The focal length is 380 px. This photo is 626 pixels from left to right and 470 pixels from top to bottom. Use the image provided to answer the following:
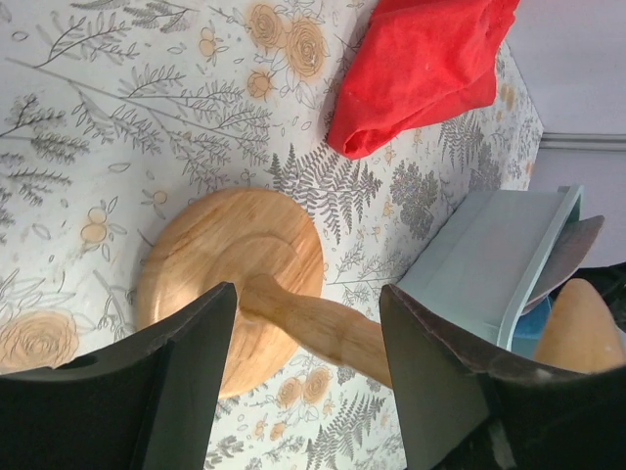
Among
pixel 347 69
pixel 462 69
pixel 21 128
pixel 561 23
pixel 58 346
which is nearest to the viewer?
pixel 21 128

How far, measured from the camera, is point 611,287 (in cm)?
48.2

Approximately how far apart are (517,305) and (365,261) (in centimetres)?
16.6

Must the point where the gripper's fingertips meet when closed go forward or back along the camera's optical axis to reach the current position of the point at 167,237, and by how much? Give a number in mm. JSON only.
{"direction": "forward", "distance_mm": 84}

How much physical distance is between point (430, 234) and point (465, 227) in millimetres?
52

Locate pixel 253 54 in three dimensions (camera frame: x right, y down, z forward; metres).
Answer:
(-0.043, -0.128, 0.261)

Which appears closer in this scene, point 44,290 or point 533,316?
point 44,290

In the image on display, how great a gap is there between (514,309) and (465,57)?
0.27 meters

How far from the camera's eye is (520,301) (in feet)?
1.31

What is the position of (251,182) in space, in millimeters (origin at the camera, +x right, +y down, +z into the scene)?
(-47, -42, 281)

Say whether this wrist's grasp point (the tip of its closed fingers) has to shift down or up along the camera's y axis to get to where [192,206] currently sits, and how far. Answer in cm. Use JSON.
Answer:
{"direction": "up", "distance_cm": 4.1}

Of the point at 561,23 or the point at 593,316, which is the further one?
the point at 561,23

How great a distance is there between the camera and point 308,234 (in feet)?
1.00

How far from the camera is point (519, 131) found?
0.73 m

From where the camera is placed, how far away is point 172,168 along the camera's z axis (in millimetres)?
234

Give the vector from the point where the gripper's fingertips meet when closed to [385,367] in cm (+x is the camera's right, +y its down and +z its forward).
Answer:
(3.8, 4.5, 3.9)

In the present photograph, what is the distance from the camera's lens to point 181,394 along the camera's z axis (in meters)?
0.09

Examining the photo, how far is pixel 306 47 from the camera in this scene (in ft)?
0.96

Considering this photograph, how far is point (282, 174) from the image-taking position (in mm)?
302

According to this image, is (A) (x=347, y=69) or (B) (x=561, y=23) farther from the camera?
(B) (x=561, y=23)

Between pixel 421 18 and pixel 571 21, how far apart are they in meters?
0.32

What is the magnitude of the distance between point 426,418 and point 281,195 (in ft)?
0.69

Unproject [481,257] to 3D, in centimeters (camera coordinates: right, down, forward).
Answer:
(20.9, 2.1, 47.6)

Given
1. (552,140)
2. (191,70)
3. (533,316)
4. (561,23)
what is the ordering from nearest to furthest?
(191,70)
(533,316)
(561,23)
(552,140)

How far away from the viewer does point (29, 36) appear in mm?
172

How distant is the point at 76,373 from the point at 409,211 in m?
0.43

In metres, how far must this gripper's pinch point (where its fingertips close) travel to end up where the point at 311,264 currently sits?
0.17
